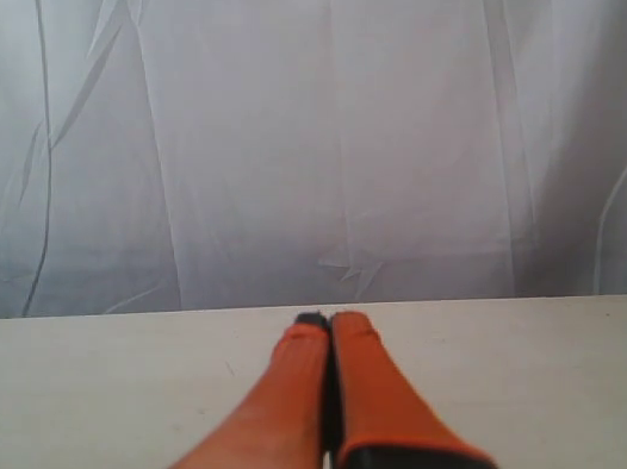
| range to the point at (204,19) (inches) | 29.2 |
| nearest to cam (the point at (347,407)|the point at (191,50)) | point at (347,407) |
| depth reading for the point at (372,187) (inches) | 31.3 |
